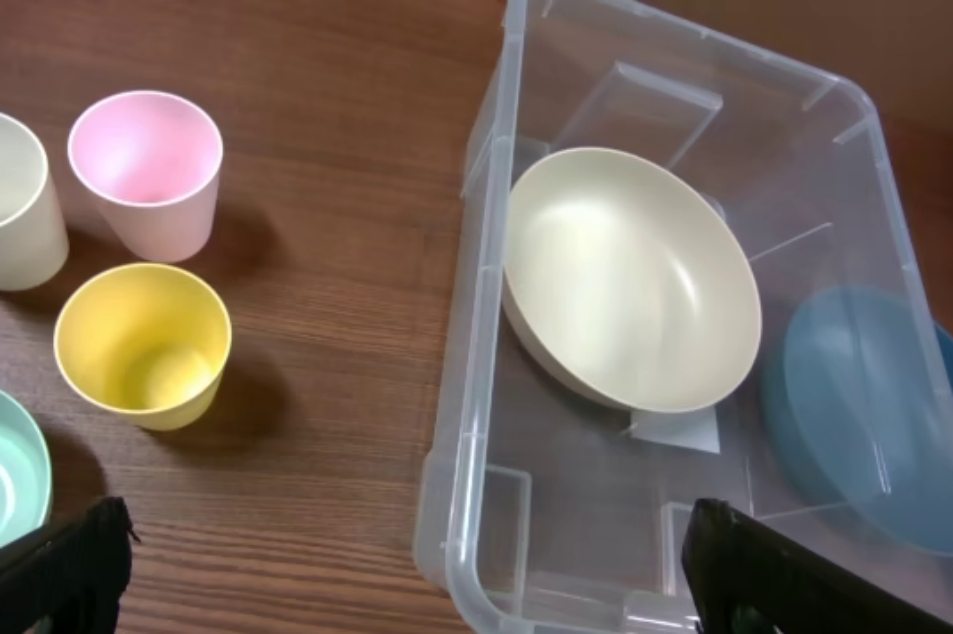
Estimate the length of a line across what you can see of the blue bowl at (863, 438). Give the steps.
Physical size ≈ 14.9 cm
Edge pixels: (812, 299), (901, 539)
Size in pixels = sqrt((901 - 812)^2 + (539 - 299)^2) = 256 px
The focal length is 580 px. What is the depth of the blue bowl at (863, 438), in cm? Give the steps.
Distance = focal length * physical size / size in pixels = 580 * 14.9 / 256 = 33.8 cm
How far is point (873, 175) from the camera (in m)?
0.36
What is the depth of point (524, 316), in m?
0.36
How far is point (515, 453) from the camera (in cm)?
37.9
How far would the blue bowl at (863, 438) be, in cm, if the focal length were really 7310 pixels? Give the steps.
Distance = focal length * physical size / size in pixels = 7310 * 14.9 / 256 = 425.5 cm
